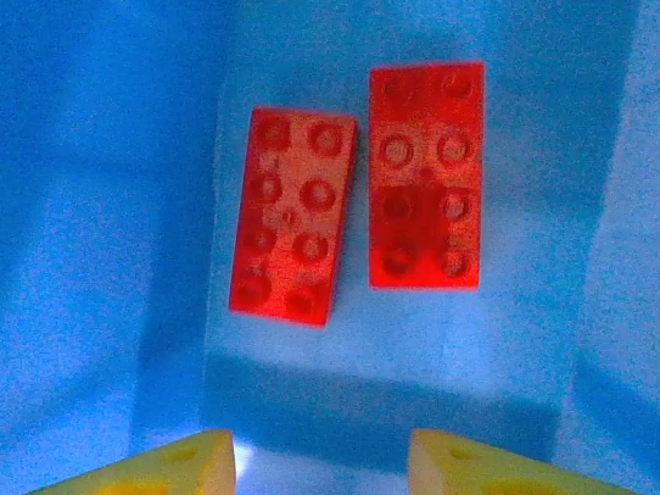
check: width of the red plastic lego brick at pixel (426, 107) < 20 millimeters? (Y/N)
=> N
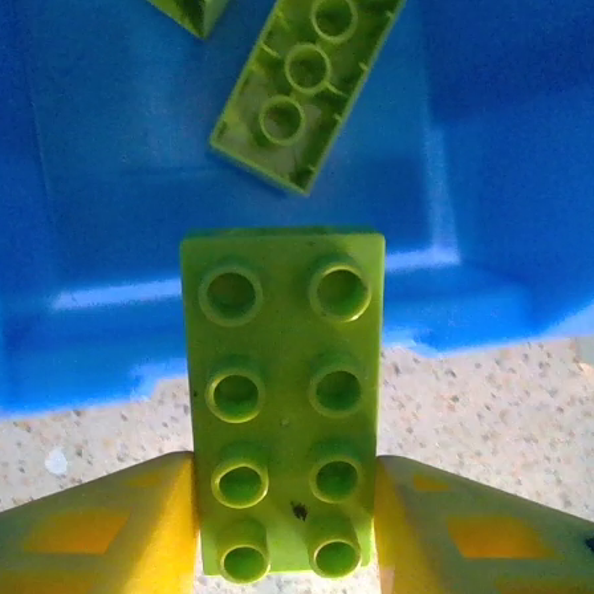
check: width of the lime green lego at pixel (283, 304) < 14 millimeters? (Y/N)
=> N
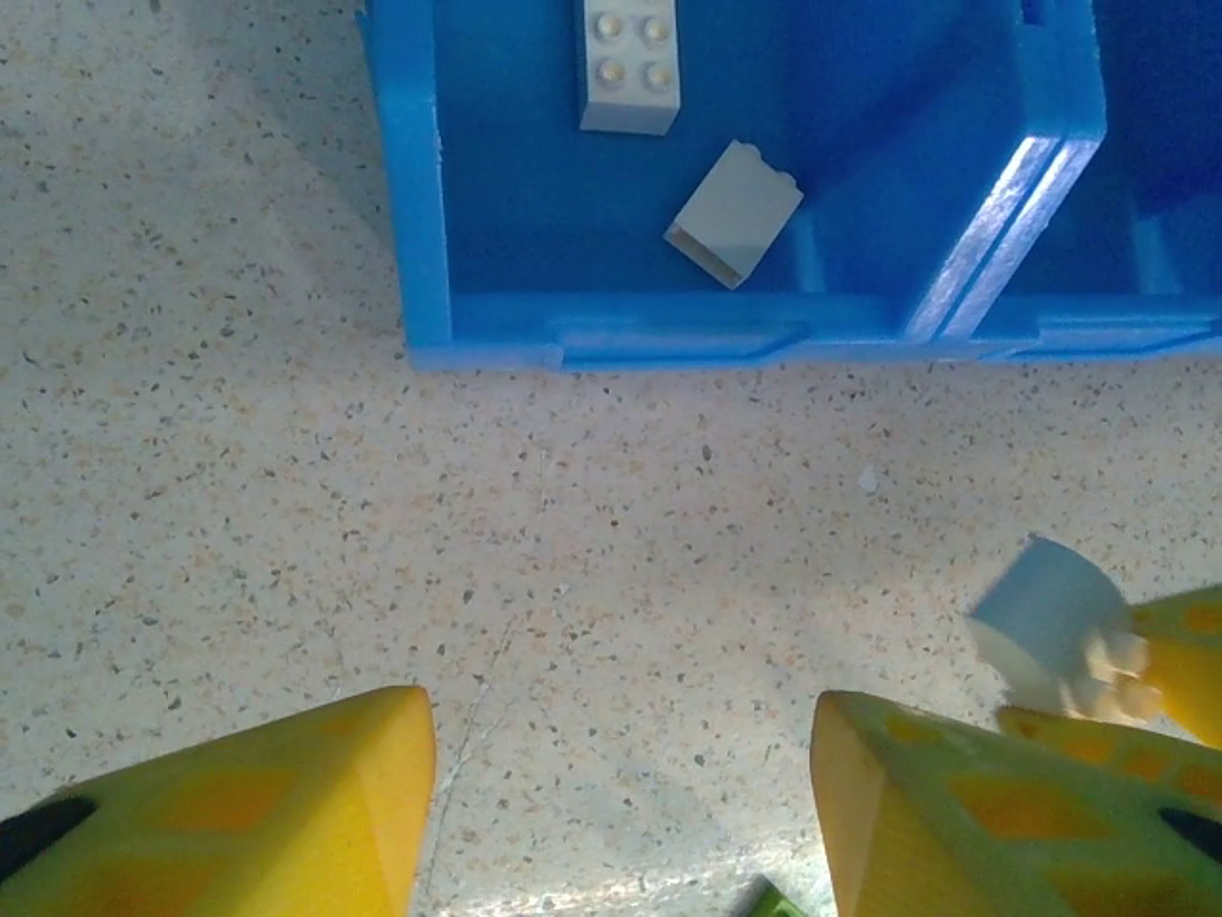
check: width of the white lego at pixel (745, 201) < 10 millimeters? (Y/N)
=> N
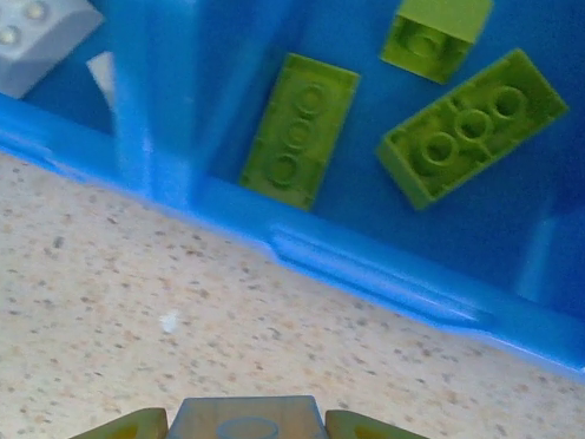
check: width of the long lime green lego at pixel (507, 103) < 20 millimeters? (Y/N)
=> N
